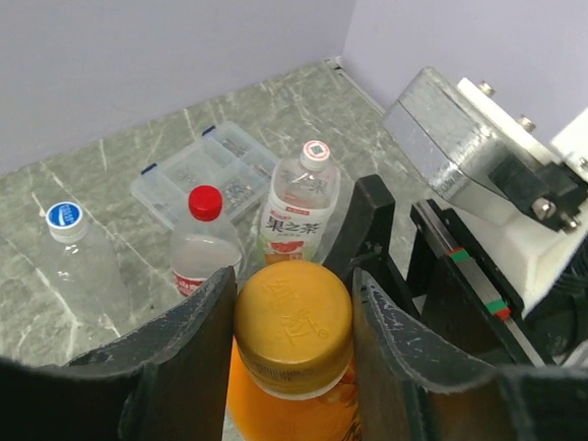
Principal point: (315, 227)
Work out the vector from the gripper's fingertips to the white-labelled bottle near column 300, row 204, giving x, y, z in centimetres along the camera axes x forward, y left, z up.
35.0, 1.2, 4.3

